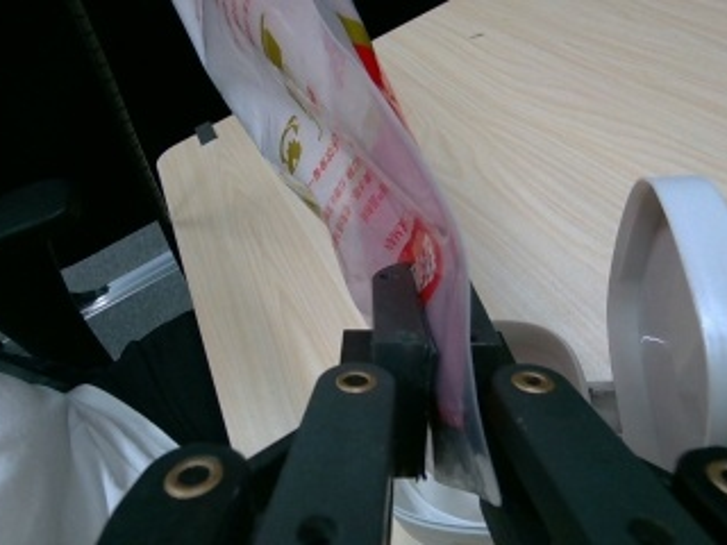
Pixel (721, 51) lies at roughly 40 cm from the camera.
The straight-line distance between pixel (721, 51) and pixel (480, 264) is 29 cm.
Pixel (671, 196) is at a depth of 10 cm.
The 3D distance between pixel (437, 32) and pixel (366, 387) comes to 58 cm.
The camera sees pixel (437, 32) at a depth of 56 cm.
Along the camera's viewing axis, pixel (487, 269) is 33 cm out.
